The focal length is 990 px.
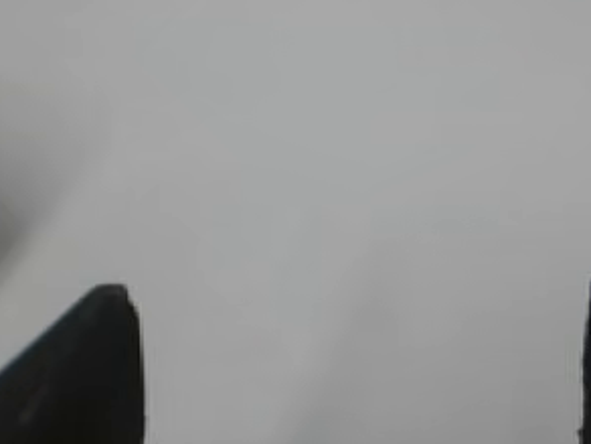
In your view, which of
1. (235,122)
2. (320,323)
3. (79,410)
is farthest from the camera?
(235,122)

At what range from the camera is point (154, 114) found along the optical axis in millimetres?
368

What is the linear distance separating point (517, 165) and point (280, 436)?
0.472 ft

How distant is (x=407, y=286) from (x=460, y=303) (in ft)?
0.06

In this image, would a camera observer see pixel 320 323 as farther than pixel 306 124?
No

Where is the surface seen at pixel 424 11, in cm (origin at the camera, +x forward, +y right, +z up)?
(42.8, 5.6, 9.3)

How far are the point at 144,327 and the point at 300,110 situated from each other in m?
0.11

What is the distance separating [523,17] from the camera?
1.416 ft

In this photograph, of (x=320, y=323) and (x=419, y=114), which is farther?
(x=419, y=114)

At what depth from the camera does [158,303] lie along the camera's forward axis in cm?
30.7

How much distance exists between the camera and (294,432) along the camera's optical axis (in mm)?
279

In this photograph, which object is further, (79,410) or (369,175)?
(369,175)

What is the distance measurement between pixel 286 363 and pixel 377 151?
10.1cm

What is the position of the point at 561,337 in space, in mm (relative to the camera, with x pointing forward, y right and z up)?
(307, 82, -36)

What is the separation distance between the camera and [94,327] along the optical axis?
0.347 feet

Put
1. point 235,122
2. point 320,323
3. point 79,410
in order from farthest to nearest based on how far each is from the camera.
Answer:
1. point 235,122
2. point 320,323
3. point 79,410

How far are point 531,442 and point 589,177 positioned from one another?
11.9 centimetres

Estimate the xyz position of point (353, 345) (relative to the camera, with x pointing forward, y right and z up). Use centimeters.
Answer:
(30.0, 1.7, -3.7)

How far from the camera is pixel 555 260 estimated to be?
1.080 feet

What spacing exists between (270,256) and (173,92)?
90 millimetres

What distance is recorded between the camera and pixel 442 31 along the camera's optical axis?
16.51 inches

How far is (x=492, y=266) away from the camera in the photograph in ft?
1.07

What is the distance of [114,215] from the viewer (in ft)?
1.09
